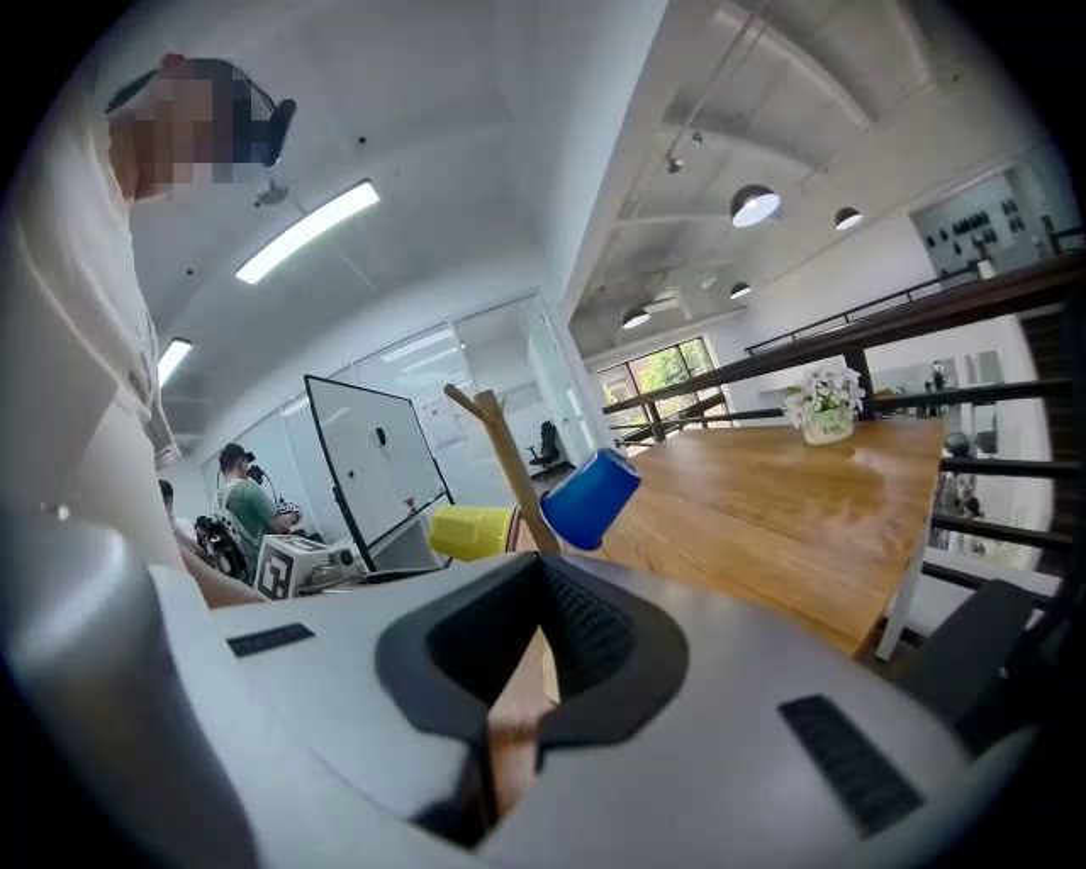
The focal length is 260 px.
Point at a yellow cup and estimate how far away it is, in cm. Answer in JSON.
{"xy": [477, 542], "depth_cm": 23.0}
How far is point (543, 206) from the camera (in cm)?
189.3
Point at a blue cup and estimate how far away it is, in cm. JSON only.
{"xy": [589, 499], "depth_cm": 20.5}
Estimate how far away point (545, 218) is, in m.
1.985
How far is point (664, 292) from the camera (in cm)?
437.5
